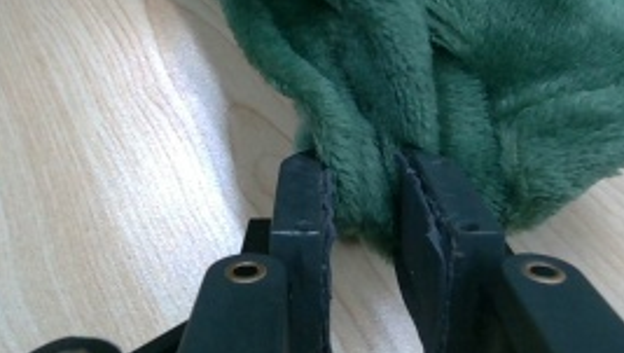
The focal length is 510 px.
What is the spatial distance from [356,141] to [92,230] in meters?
0.075

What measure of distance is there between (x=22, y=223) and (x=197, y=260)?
0.152 feet

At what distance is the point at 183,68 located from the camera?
159mm

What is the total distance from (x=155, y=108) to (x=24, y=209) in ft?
0.145

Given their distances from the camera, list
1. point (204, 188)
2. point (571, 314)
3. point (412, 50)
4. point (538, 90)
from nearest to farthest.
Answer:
point (571, 314)
point (412, 50)
point (538, 90)
point (204, 188)

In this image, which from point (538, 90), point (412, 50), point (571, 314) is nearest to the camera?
point (571, 314)

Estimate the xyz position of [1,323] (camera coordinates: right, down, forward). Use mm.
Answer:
(-73, 34, 120)

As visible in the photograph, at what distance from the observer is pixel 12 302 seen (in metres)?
0.123

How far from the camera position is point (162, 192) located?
0.457 feet

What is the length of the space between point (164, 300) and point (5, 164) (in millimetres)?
59

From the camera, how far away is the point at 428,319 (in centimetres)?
8.1

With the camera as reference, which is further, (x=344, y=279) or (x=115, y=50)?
(x=115, y=50)

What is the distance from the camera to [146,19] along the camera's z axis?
16.7 cm

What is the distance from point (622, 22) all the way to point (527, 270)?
0.276 feet

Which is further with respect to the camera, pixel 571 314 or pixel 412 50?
pixel 412 50

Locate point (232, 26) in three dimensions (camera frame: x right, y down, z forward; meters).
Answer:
(-0.021, -0.041, 0.136)

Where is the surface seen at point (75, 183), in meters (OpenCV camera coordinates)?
(-0.064, 0.002, 0.138)

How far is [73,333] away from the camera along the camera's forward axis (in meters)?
0.121

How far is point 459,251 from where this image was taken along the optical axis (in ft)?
0.240

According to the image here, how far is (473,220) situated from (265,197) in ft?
0.247

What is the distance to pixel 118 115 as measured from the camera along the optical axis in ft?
0.489

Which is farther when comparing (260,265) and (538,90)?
(538,90)

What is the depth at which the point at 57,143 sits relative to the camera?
14.3 centimetres
